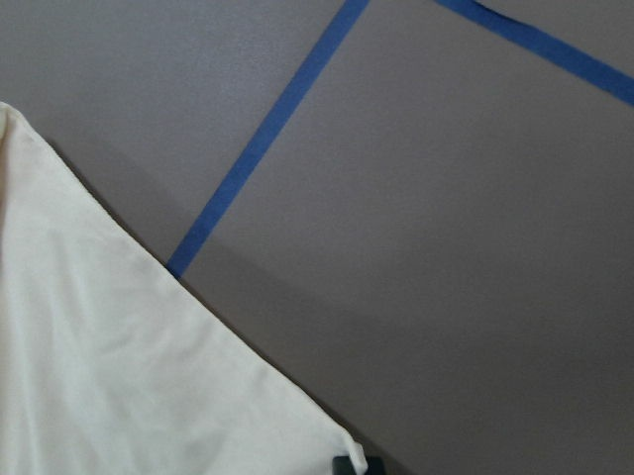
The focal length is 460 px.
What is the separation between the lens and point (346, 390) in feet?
0.649

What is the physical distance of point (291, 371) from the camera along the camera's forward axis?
0.204 metres

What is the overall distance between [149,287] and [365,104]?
0.430 ft

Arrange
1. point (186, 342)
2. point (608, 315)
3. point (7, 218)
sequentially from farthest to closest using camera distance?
point (7, 218) > point (186, 342) > point (608, 315)

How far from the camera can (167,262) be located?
0.223 metres

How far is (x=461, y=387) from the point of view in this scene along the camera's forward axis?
188mm

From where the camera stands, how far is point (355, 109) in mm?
210

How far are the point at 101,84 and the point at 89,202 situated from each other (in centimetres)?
6.7

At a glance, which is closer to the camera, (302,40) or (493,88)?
(493,88)

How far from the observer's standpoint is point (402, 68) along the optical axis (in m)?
0.207

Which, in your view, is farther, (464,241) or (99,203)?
(99,203)

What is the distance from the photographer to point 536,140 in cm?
19.1

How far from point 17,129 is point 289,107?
0.146 m

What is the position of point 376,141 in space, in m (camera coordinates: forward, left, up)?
(0.206, -0.026, 0.043)

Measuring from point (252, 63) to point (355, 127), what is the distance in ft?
0.204

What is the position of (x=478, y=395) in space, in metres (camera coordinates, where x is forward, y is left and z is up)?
(0.186, -0.065, -0.065)

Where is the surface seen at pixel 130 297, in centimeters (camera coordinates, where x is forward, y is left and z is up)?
(21.3, 8.8, -2.9)

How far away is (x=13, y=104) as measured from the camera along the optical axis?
0.836ft

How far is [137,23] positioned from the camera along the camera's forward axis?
242 millimetres

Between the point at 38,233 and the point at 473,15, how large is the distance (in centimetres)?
22.7

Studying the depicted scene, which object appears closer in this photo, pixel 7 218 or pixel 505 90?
pixel 505 90

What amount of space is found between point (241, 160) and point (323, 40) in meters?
0.069

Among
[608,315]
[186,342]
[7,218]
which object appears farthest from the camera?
[7,218]
